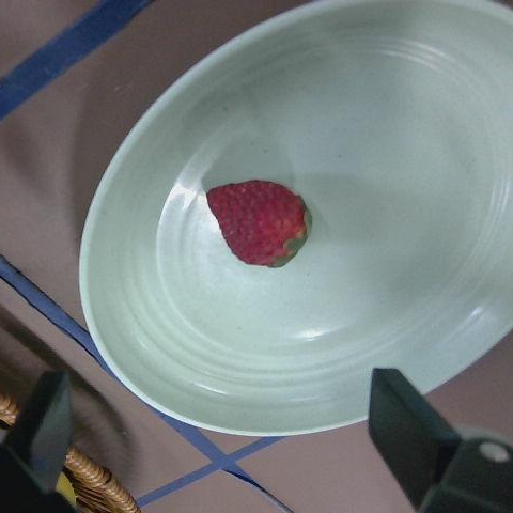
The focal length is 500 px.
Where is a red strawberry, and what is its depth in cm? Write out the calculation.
Location: (264, 219)
Edges: (225, 237), (302, 201)
Size in pixels = √((302 − 225)² + (237 − 201)²) = 85 px
Actual size ≈ 3.2 cm
Distance from the camera = focal length × actual size / size in pixels = 500 × 3.2 / 85 = 18.8 cm
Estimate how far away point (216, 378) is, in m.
0.235
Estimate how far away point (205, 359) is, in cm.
23.0
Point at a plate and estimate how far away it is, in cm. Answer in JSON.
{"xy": [375, 107], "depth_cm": 17.3}
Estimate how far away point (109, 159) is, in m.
0.178
